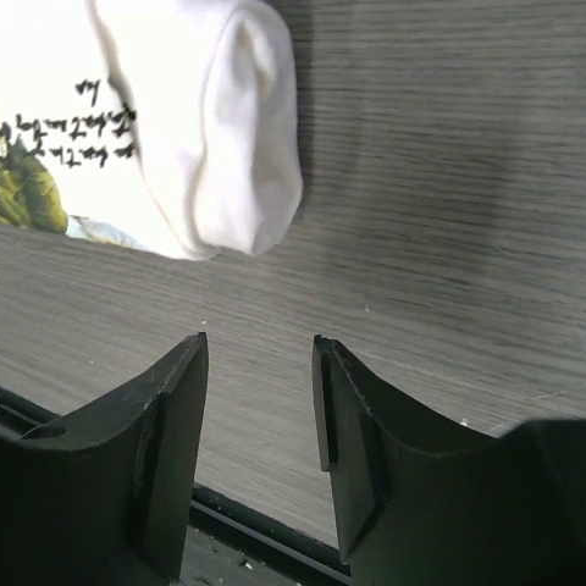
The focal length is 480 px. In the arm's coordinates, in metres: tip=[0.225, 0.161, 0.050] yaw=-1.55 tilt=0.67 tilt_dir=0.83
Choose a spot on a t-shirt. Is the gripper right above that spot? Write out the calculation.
T-shirt: at (125, 122)
Where the gripper would land: (312, 304)
Error right in the image ≈ -0.043 m
Error up in the image ≈ 0.066 m
Image right, in the arm's axes = (cos(yaw), sin(yaw)) = (cos(-1.55), sin(-1.55)) = (0.021, -1.000)
Image up, in the arm's axes = (-sin(yaw), cos(yaw)) = (1.000, 0.021)
Move = error right × image right + error up × image up = -0.043 × (0.021, -1.000) + 0.066 × (1.000, 0.021) = (0.065, 0.044) m
New position = tip + move = (0.225, 0.161) + (0.065, 0.044) = (0.290, 0.205) m
Length of the move = √(0.065² + 0.044²) = 0.078 m
Lined up (within 0.02 m)? 0.078 ≥ 0.02, so no
